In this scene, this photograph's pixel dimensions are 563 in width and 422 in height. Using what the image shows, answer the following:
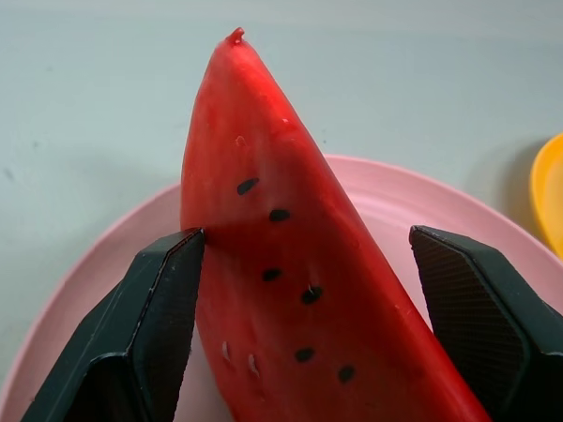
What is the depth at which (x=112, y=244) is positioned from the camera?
0.467ft

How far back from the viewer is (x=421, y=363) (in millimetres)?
62

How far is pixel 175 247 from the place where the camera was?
0.081m

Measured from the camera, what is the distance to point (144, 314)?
0.063m

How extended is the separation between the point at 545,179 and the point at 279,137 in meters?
0.196

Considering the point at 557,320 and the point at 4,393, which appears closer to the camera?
the point at 557,320

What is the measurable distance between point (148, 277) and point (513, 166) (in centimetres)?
23.4

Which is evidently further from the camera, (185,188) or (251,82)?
(185,188)

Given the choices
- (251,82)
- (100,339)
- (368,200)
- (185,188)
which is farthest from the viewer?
(368,200)

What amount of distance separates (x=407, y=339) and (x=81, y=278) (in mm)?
116

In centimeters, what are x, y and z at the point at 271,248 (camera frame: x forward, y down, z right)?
(8.3, 0.8, -0.2)

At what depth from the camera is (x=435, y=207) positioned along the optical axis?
0.596 feet

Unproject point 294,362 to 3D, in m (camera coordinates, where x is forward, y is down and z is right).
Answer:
(0.082, 0.034, 0.003)

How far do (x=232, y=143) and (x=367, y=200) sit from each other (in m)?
0.114

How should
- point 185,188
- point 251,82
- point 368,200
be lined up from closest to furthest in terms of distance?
point 251,82 → point 185,188 → point 368,200

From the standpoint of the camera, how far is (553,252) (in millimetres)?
174

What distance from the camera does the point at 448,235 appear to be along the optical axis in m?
0.089

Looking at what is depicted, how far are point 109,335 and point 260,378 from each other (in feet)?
0.156

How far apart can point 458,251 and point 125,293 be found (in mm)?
67

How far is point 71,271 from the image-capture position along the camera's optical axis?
0.432 feet

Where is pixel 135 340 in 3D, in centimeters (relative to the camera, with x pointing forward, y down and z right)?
(6.0, 2.1, -2.4)

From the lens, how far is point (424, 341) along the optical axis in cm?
6.3
